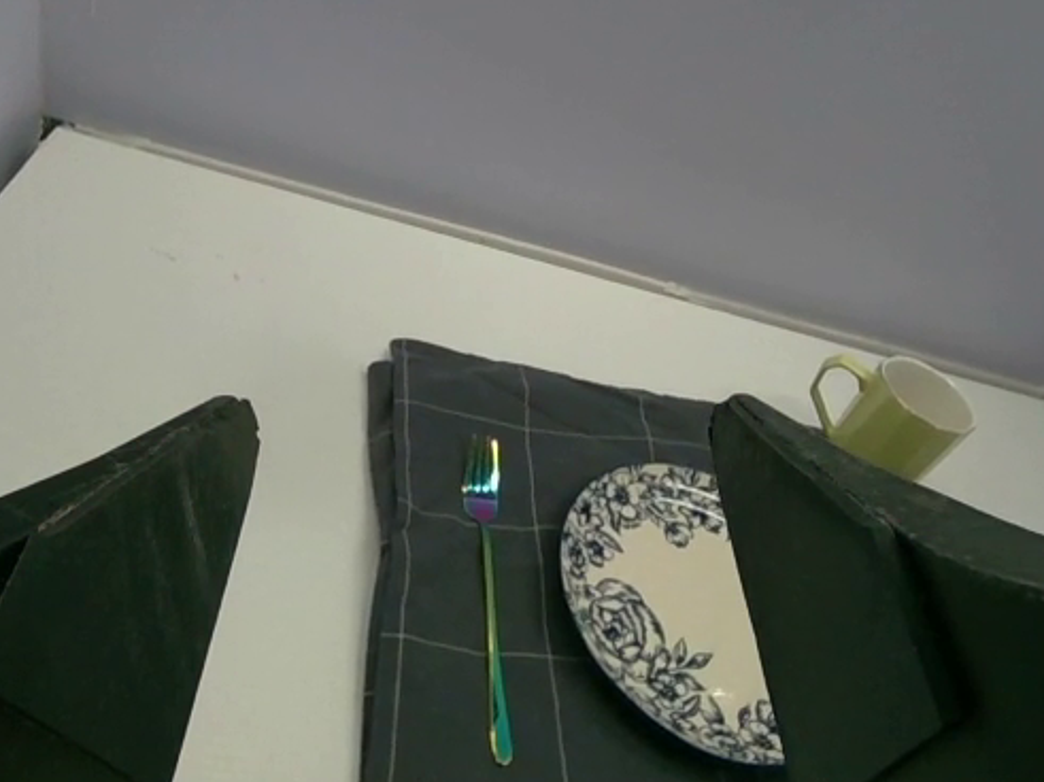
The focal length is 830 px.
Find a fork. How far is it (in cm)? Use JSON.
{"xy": [483, 455], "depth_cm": 58.0}
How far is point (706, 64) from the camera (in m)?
0.723
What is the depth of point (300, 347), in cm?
61.2
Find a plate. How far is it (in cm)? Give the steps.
Pixel: (649, 566)
Opposite edges: (622, 467), (692, 743)
Apparent size = √((692 - 622)² + (743 - 467)²) = 285 px
Real size ≈ 19.1 cm
Distance from the camera = focal length · real size / apparent size = 830 · 19.1 / 285 = 55.6 cm
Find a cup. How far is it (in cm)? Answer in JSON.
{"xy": [908, 417], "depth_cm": 62.7}
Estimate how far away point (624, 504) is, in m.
0.589
